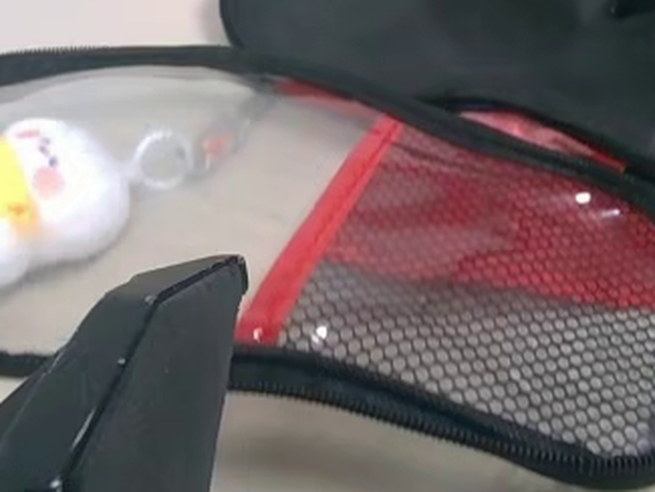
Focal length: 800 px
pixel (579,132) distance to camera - 10.2 inches.
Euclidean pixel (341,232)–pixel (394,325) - 1.6 inches.
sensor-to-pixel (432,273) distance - 8.9 inches.
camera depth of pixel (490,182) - 10.0 inches.
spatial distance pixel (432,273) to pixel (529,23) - 6.2 inches.
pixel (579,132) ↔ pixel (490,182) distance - 1.4 inches.
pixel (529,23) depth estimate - 13.1 inches.
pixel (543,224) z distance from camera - 9.5 inches.
